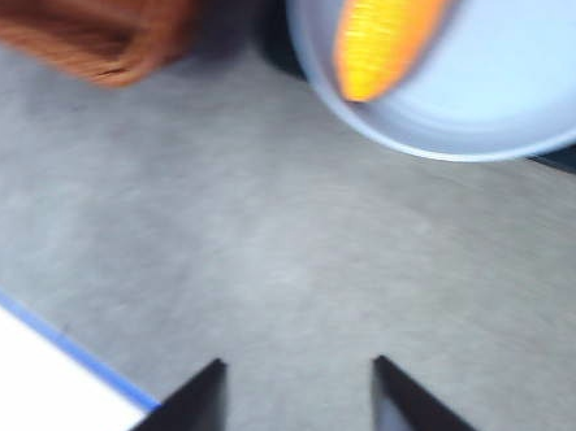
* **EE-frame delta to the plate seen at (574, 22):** Right 13.2 centimetres, up 6.5 centimetres, forward 19.6 centimetres.
